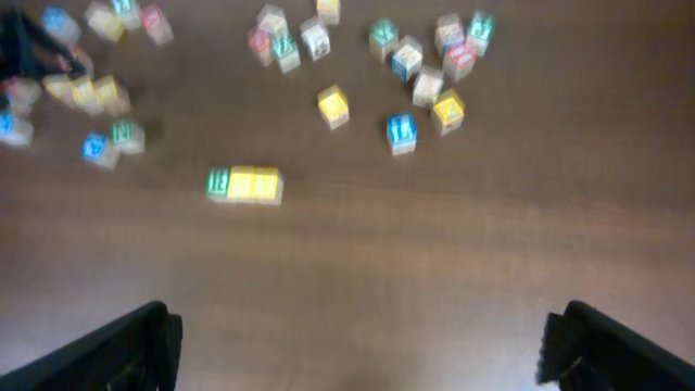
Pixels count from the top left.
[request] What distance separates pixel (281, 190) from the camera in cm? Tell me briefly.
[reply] It's about 46.3 cm away.
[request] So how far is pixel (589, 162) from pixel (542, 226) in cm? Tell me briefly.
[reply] Straight line: 10.6 cm.
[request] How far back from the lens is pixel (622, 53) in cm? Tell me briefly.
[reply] About 47.7 cm from the camera.
